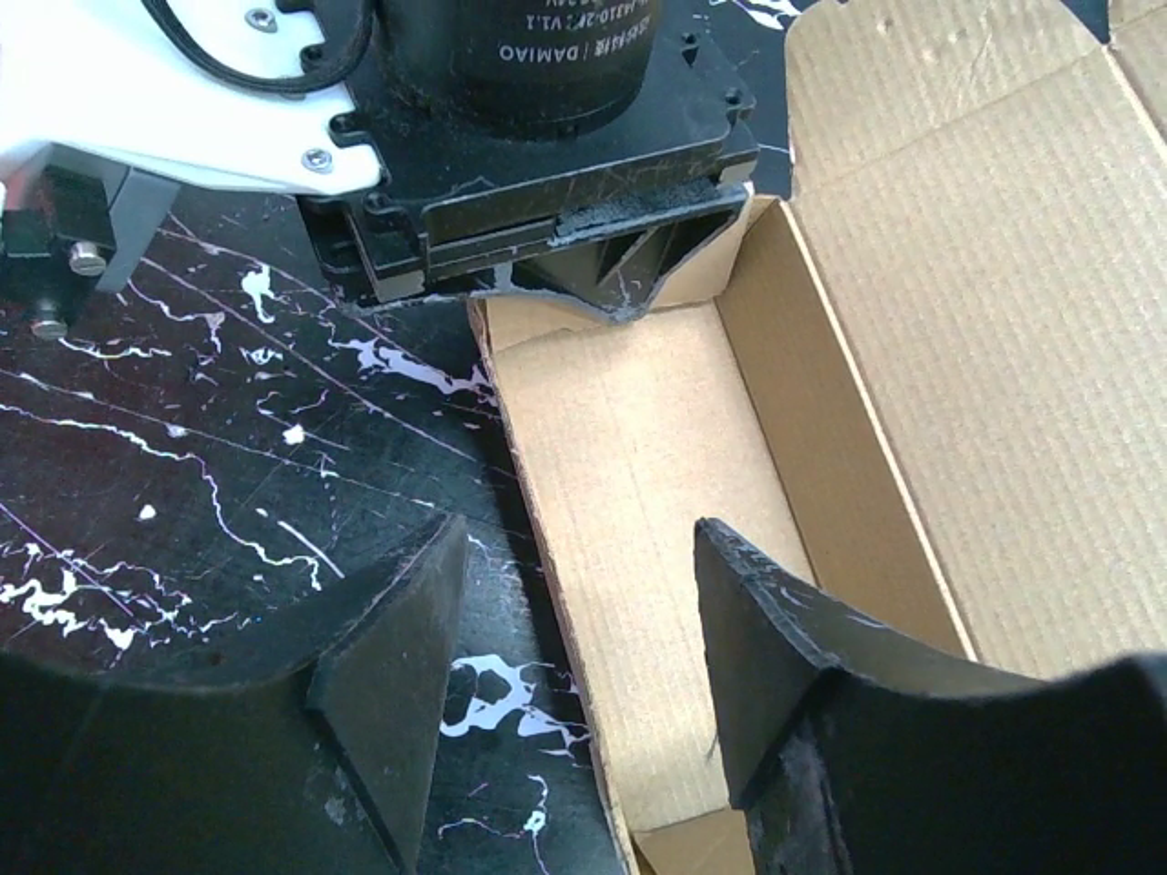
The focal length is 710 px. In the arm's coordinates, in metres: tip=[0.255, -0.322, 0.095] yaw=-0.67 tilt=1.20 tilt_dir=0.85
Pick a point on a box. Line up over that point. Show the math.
Box: pixel (901, 374)
Going straight down, the gripper lands at: (548, 583)
Gap right in the image ~ 0.098 m
Gap up in the image ~ 0.056 m
Image right, in the arm's axes = (cos(yaw), sin(yaw)) = (cos(-0.67), sin(-0.67)) = (0.784, -0.621)
Image up, in the arm's axes = (-sin(yaw), cos(yaw)) = (0.621, 0.784)
Move = gap right * image right + gap up * image up = 0.098 * (0.784, -0.621) + 0.056 * (0.621, 0.784) = (0.112, -0.017) m
Goal = tip + move = (0.255, -0.322) + (0.112, -0.017) = (0.367, -0.339) m
Distance to move = sqrt(0.112**2 + (-0.017)**2) = 0.113 m
Lined up already (within 0.02 m)? 0.113 >= 0.02, so no
